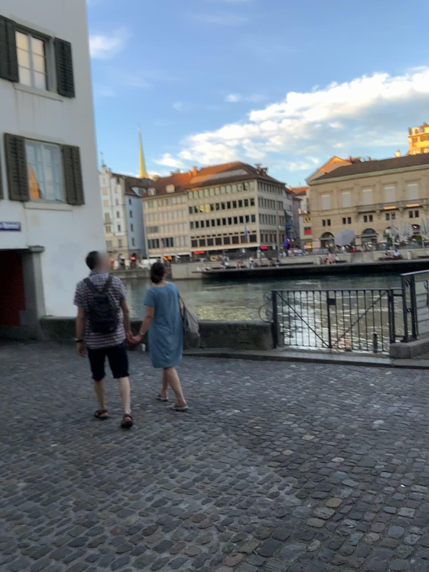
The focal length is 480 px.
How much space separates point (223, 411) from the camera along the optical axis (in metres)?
4.90

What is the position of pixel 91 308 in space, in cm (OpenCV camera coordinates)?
(-116, 27, 457)

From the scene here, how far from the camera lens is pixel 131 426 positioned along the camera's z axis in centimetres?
450

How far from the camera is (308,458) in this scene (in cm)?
354

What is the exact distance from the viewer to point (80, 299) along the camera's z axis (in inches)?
180

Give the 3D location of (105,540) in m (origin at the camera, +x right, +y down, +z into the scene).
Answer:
(-0.58, 1.40, 2.56)

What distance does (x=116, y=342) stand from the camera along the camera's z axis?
462cm

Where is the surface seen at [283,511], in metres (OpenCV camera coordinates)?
(0.41, 1.34, 2.77)

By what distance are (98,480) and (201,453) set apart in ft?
2.67

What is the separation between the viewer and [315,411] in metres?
4.73

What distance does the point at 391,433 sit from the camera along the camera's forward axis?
13.0ft

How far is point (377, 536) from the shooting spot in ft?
8.09

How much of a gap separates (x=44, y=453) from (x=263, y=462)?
1803 millimetres

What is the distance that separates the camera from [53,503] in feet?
9.99

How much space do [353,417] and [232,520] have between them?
6.92ft

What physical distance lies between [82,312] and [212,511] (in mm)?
2420
